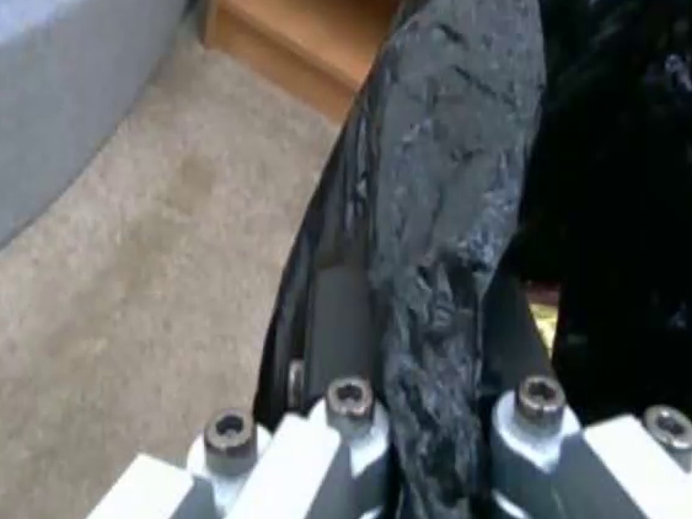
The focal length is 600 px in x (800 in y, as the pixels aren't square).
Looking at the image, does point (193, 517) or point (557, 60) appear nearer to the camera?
point (193, 517)

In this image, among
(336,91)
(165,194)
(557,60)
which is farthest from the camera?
(336,91)

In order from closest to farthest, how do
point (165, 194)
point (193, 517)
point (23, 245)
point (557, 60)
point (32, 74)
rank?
point (193, 517)
point (557, 60)
point (32, 74)
point (23, 245)
point (165, 194)

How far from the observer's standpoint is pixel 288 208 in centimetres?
75.9

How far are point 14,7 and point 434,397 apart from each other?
0.509 m

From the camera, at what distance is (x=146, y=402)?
54.0cm

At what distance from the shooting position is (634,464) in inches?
2.94

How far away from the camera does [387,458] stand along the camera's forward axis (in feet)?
0.296

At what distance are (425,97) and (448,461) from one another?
0.167ft

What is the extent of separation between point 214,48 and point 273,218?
0.902ft

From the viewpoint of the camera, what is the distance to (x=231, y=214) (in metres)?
0.714

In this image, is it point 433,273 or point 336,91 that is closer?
point 433,273

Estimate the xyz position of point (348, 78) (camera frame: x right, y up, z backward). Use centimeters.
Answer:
(0.4, 19.7, -86.8)

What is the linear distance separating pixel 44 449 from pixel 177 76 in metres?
0.454

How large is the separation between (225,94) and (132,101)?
0.143 metres

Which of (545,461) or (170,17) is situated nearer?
(545,461)

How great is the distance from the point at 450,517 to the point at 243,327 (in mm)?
556

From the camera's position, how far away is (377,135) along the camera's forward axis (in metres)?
0.115

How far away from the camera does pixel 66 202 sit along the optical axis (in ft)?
2.075

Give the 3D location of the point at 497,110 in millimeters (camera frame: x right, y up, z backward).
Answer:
(28, 21, -110)

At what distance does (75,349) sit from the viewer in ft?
1.782

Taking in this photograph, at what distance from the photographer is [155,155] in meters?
0.721

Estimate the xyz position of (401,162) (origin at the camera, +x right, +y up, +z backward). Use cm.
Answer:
(1.0, 1.3, -10.9)
